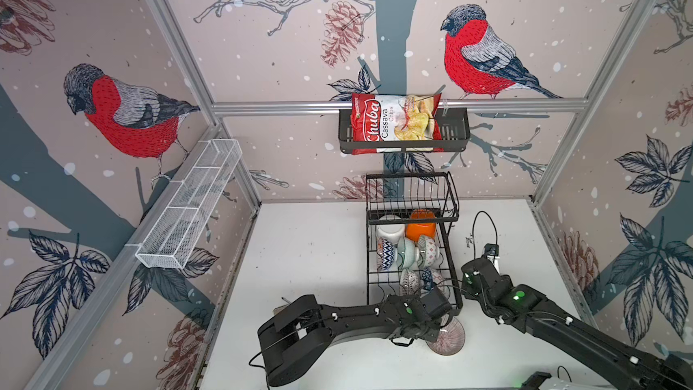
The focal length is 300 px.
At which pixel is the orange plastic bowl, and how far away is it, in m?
(413, 231), 1.036 m
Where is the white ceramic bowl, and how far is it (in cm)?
(391, 228), 104.0 cm
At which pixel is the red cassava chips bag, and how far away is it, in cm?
(374, 118), 89.6 cm
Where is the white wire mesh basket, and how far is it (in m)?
(172, 239), 0.717 m
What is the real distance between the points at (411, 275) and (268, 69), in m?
0.755
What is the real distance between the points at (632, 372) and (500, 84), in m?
0.823
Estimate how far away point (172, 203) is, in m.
0.743
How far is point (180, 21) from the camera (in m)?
0.778
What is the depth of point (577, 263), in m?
1.029
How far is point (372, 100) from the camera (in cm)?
87.3
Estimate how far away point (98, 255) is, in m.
0.598
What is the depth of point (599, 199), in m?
0.929
